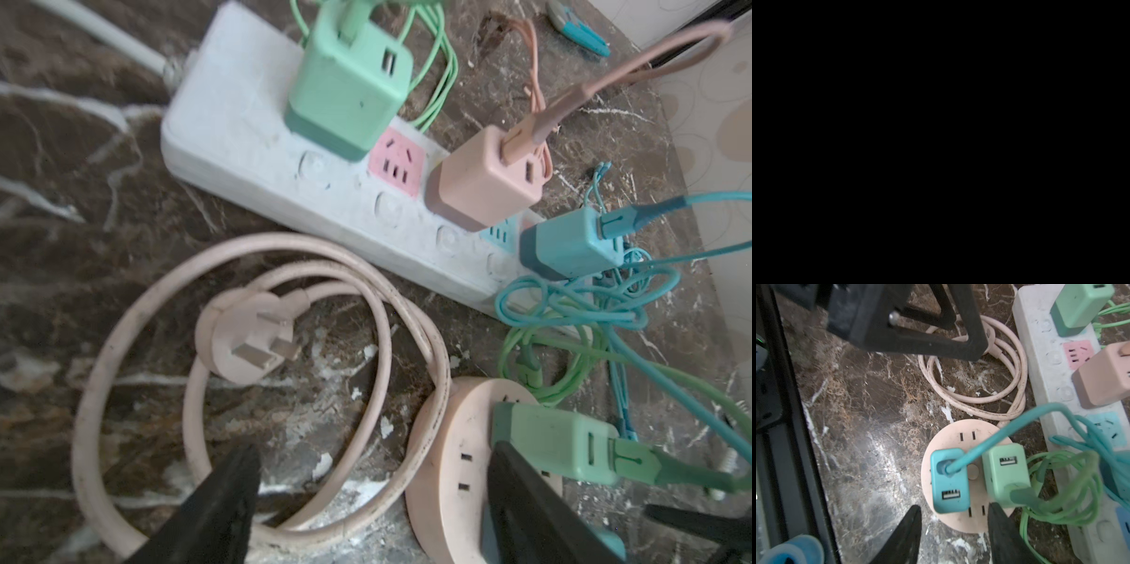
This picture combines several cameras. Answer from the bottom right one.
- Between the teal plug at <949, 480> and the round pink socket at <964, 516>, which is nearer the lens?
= teal plug
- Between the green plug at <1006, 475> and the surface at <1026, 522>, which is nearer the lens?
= green plug at <1006, 475>
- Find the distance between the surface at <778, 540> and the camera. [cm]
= 18.0
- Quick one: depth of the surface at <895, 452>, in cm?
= 19.2
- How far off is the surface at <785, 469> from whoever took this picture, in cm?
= 19.7
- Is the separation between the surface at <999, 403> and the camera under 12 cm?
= Nope
